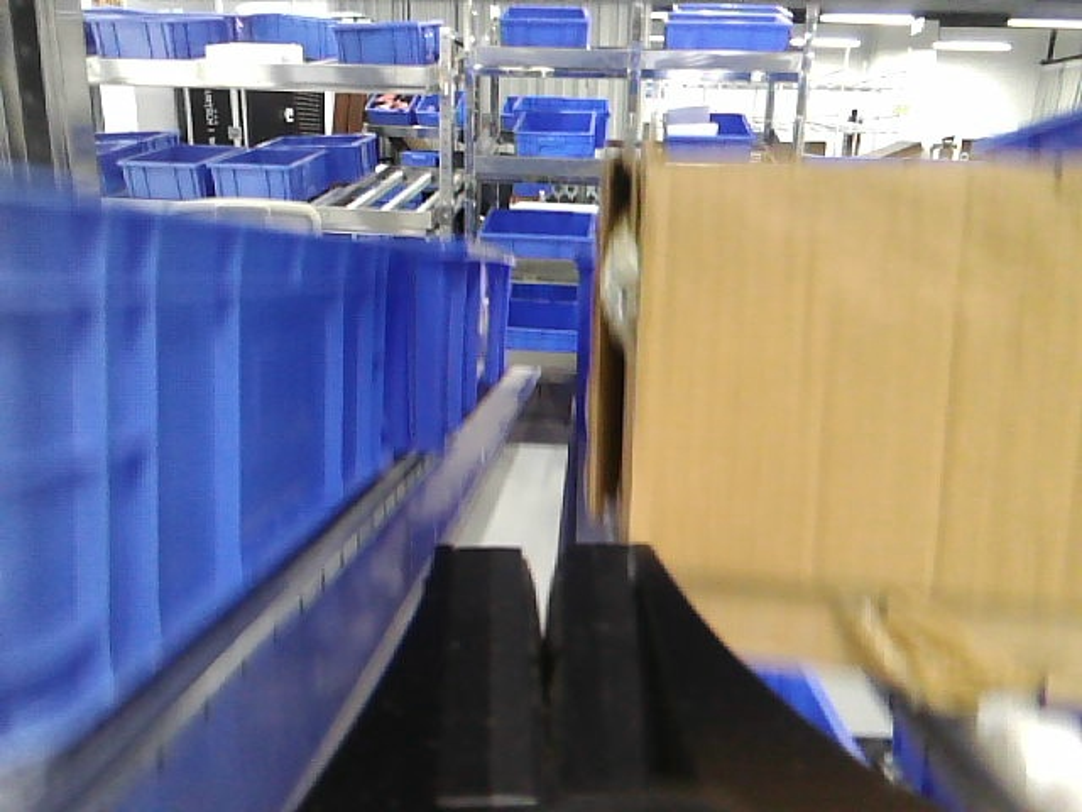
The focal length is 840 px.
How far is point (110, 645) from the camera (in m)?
0.260
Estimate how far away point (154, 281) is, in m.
0.269
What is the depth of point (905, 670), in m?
0.293
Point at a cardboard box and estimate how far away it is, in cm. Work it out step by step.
Location: (839, 415)
Endpoints: (831, 658), (848, 163)
Size in the image = √((848 − 831)² + (658 − 163)²) = 495 px
Actual size ≈ 17.3 cm
Depth = focal length × actual size ÷ size in the image = 840 × 17.3 ÷ 495 = 29.4 cm
